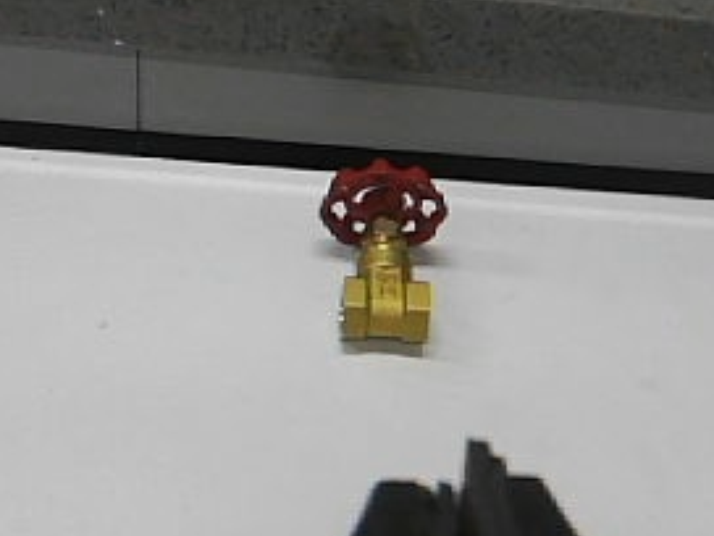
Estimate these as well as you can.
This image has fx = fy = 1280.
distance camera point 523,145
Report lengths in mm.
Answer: 593
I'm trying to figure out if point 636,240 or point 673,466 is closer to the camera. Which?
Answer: point 673,466
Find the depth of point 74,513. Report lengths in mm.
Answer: 424
